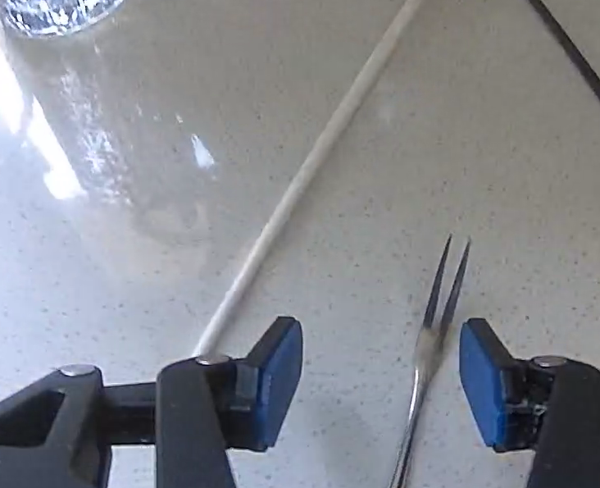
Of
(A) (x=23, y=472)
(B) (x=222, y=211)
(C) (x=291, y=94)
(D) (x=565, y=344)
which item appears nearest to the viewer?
(A) (x=23, y=472)

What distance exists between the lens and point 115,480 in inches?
7.00

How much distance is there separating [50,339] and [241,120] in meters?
0.108

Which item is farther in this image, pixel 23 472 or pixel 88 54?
pixel 88 54

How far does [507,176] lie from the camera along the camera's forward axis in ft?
0.727

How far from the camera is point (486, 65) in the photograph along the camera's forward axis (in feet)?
0.806

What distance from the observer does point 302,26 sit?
254mm

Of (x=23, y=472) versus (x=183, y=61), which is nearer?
(x=23, y=472)

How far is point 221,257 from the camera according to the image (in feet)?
0.686

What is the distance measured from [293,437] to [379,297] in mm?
54

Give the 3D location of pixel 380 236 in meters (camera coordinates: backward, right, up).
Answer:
(-0.212, 0.028, 0.003)

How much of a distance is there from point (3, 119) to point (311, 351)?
159mm

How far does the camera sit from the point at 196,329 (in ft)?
0.651

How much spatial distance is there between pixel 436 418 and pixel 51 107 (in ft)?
0.623

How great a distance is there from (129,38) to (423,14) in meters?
0.131

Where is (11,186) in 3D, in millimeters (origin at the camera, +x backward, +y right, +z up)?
(-222, -114, 20)

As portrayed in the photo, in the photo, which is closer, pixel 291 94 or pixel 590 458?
pixel 590 458

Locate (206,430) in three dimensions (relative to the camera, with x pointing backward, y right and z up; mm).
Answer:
(-81, -13, -25)

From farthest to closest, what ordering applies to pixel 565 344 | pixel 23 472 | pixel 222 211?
1. pixel 222 211
2. pixel 565 344
3. pixel 23 472

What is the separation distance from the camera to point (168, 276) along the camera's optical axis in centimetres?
20.6

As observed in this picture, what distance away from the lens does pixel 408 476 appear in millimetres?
175

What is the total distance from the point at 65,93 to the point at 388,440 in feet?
0.605

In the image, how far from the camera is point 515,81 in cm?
24.1
